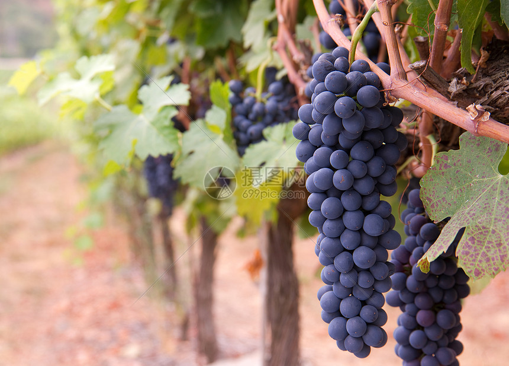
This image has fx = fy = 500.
Question: camera-to-green grape leaf at (x=144, y=124) minus camera-to-bunch of grapes at (x=352, y=194)?
Answer: Approximately 0.194 m

Question: What's the camera's distance to the spot at (x=214, y=158)?
Answer: Approximately 0.543 m

Question: Please estimate how far the bunch of grapes at (x=352, y=194) lies from the green grape leaf at (x=144, y=124).
Answer: Approximately 0.278 m

Question: depth of the spot at (x=287, y=204)
Answer: Approximately 0.615 m

